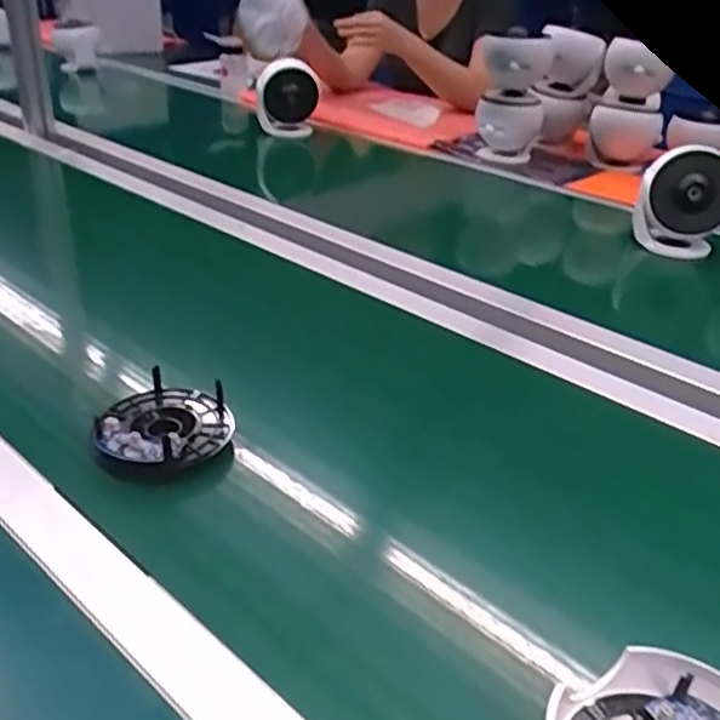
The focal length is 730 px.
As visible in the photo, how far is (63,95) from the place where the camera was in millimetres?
1690

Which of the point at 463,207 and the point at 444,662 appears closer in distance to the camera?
the point at 444,662

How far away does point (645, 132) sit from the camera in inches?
48.78

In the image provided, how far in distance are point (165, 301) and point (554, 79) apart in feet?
2.601

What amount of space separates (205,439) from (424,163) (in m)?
0.897

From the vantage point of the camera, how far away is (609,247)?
4.193ft

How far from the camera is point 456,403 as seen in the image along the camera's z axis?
1.727 metres

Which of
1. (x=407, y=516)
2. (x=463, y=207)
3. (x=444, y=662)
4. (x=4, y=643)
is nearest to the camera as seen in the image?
(x=4, y=643)

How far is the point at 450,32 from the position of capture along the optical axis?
1522 millimetres

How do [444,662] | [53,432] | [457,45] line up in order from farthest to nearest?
[457,45]
[53,432]
[444,662]

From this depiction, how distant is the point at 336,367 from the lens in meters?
1.626

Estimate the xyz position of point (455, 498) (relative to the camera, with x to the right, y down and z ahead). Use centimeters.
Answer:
(24.0, 35.0, 185.2)

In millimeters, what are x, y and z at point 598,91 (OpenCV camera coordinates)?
(435, -490, 1340)

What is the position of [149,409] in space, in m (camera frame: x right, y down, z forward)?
(-0.163, 0.038, 0.570)

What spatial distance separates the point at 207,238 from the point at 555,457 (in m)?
1.035

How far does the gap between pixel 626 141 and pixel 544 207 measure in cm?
17.1

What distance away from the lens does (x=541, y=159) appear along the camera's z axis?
4.187ft

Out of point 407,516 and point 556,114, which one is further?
point 407,516

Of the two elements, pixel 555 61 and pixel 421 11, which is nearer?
pixel 555 61

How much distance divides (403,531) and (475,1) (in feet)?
4.121

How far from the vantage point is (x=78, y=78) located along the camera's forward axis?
1.671 m

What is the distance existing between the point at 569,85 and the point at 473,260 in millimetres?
355

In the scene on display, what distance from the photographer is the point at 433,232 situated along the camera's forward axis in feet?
4.416
